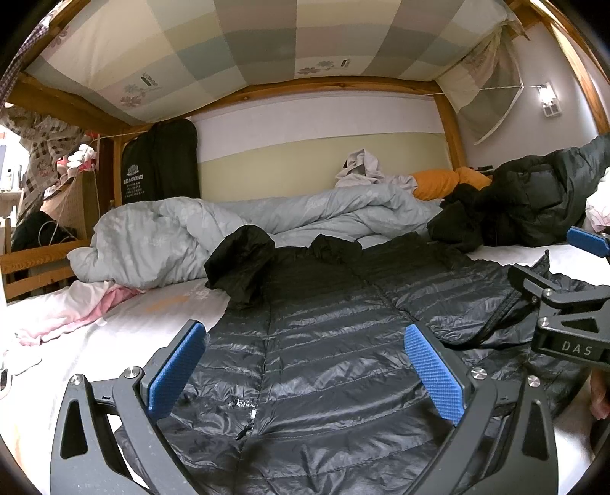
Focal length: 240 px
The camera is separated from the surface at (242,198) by 1.110 m.
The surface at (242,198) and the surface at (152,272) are 0.603 m apart.
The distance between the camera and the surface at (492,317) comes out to 0.156 m.
